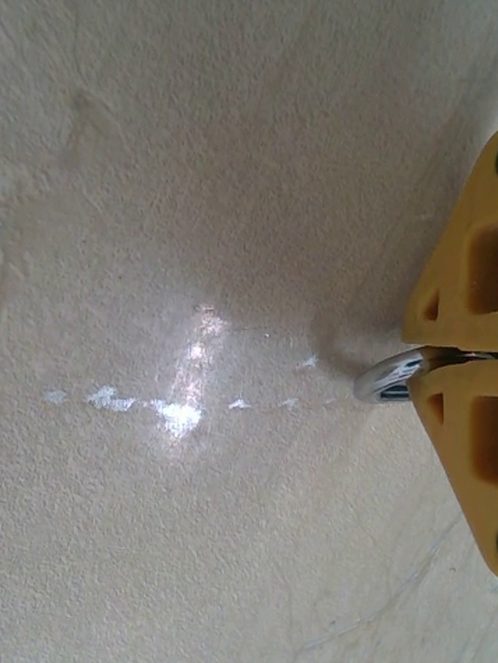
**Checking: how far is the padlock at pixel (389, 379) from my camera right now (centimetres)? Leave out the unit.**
9.4

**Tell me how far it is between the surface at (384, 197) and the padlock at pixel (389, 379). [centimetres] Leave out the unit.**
3.0

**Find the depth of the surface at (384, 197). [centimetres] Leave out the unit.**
8.9

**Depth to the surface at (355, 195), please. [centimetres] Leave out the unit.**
8.7

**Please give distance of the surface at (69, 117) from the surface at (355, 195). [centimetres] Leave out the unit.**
4.3

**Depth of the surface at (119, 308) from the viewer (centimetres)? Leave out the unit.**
7.7

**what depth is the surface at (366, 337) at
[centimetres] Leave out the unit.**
9.8

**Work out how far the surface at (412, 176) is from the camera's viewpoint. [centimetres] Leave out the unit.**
9.0

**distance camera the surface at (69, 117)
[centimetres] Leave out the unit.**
6.5

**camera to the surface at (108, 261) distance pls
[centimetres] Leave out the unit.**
7.4

